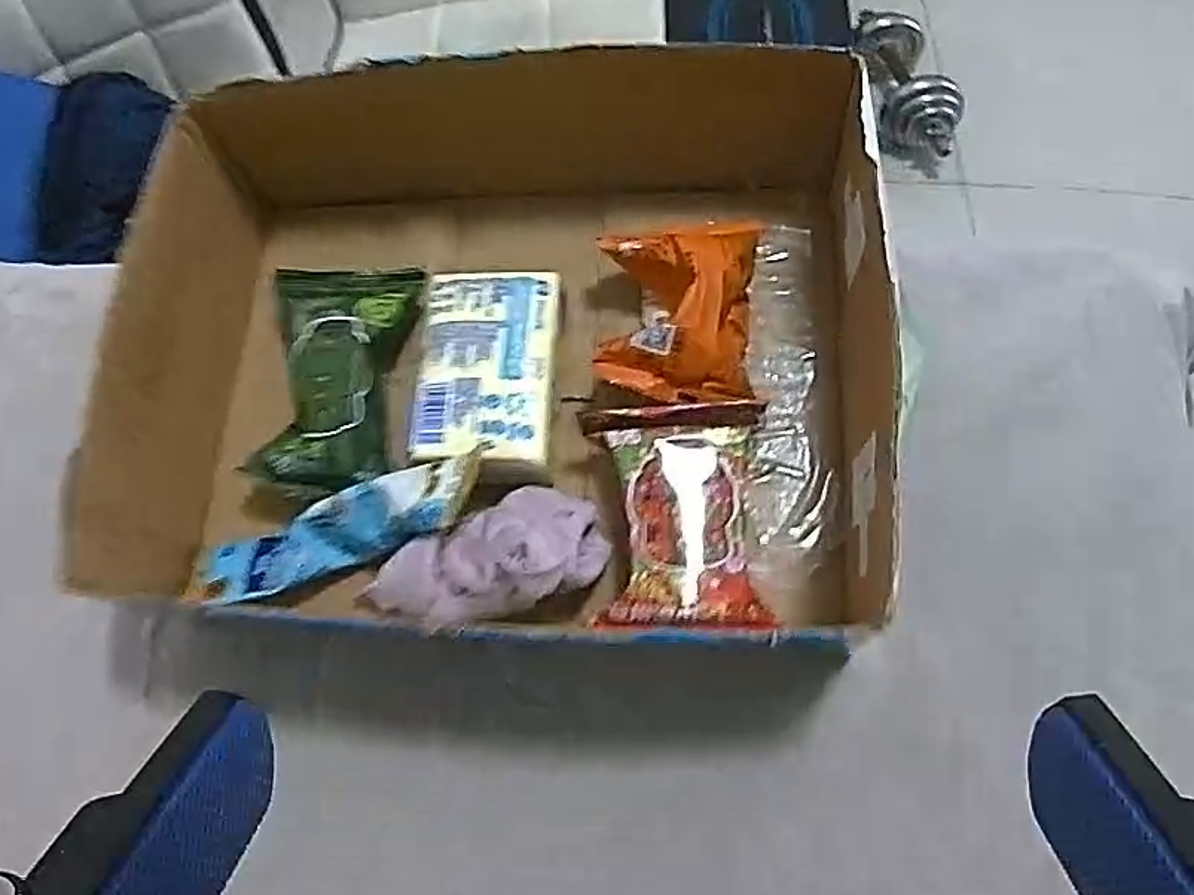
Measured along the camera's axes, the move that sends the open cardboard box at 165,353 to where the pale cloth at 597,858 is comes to 21 centimeters to the right, 22 centimeters down and 4 centimeters back.
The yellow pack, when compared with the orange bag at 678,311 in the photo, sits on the left.
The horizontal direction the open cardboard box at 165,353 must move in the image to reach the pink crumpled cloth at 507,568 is right.
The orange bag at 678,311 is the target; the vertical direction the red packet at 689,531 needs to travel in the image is up.
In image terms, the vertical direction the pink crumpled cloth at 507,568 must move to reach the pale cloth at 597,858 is down.
